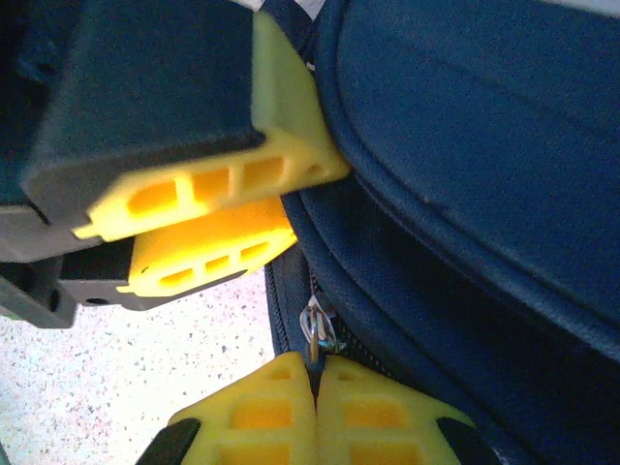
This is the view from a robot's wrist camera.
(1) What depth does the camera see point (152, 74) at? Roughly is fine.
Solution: 6 centimetres
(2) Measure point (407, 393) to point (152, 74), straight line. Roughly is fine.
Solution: 7 centimetres
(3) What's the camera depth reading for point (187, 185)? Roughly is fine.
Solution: 7 centimetres
